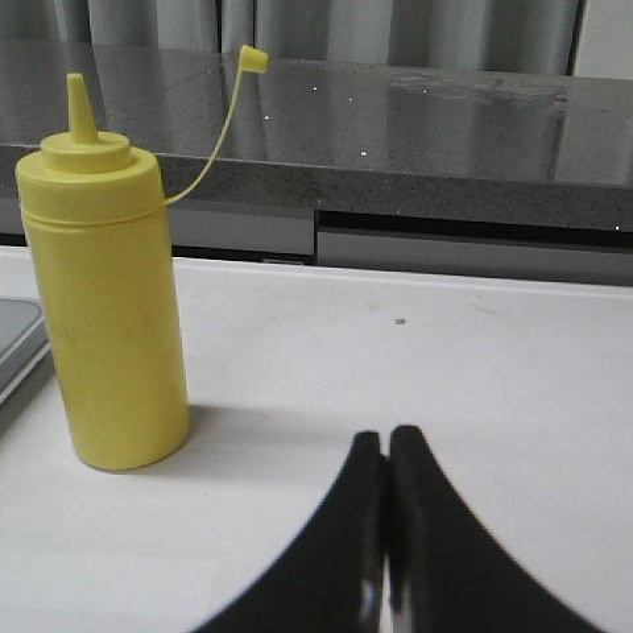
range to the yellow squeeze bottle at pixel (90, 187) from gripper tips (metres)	0.225
